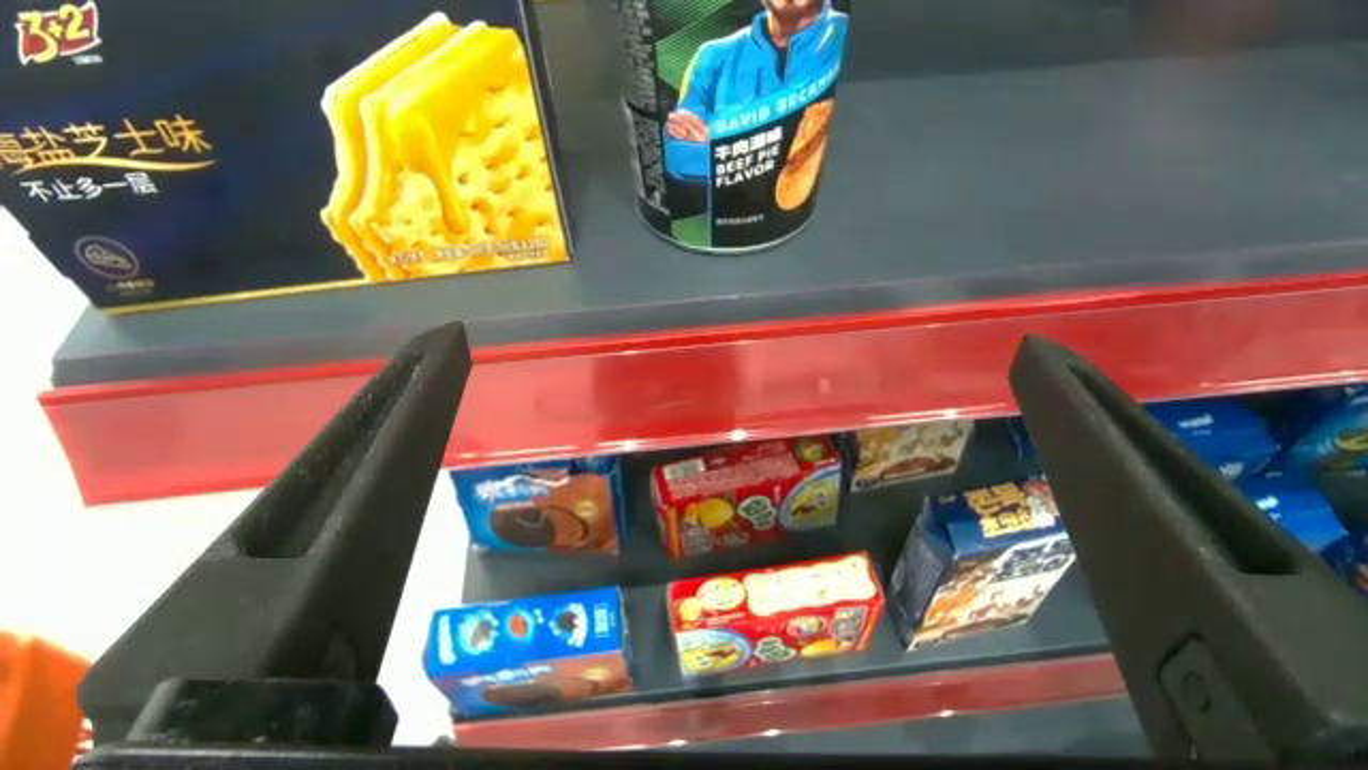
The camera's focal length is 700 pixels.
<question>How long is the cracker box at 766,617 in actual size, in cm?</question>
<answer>14.1 cm</answer>
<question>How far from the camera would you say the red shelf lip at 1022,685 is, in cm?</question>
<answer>52.7 cm</answer>
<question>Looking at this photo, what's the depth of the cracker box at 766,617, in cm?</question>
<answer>46.6 cm</answer>
